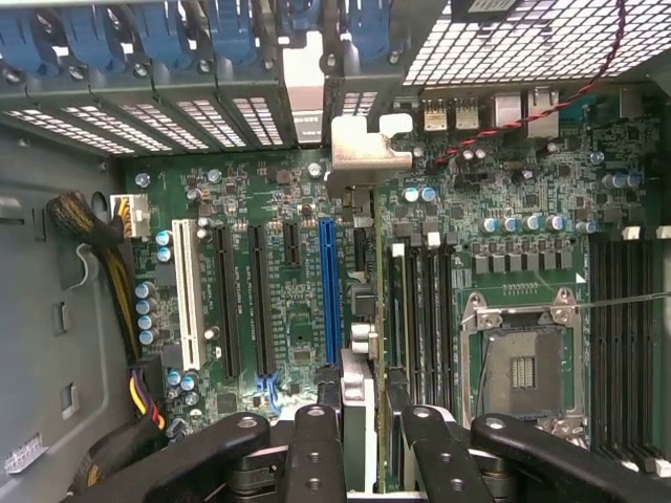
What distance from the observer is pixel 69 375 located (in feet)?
0.62

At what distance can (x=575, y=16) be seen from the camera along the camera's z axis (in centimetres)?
14.0

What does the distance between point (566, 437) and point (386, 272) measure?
152 millimetres

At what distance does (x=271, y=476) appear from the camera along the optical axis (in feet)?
0.33

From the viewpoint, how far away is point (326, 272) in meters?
0.24

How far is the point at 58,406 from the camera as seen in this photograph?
179 mm

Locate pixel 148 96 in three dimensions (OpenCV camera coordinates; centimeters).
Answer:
(-6.3, -5.4, 13.8)

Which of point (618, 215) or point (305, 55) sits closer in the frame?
point (305, 55)

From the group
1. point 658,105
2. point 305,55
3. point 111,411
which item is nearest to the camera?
point 305,55

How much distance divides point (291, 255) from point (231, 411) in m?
0.10

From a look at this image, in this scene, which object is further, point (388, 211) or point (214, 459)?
point (388, 211)

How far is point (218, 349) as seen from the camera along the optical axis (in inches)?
9.62

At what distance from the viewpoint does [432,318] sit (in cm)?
24.6

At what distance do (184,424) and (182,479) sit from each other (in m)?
0.18

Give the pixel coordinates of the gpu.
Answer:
(361, 415)

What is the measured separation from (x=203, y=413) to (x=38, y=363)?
103mm

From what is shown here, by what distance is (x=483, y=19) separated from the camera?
4.58 inches

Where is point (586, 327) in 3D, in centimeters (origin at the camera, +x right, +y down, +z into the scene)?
(15.6, 4.4, 25.3)
